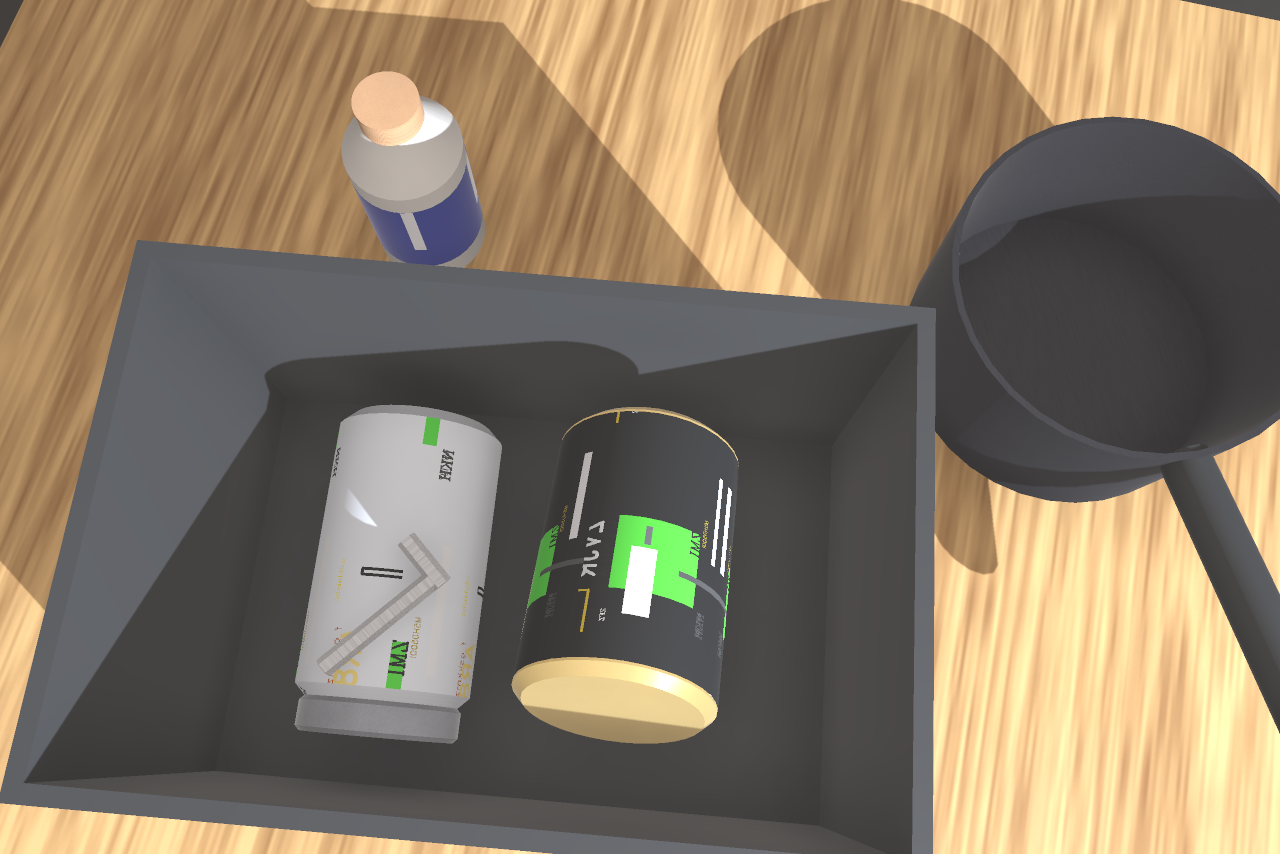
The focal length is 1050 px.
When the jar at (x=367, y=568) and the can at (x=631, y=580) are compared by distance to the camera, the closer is the can.
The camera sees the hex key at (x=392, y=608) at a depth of 44.1 centimeters.
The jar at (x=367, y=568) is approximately 7.4 centimeters in width.
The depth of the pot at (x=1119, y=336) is 57.0 centimeters.
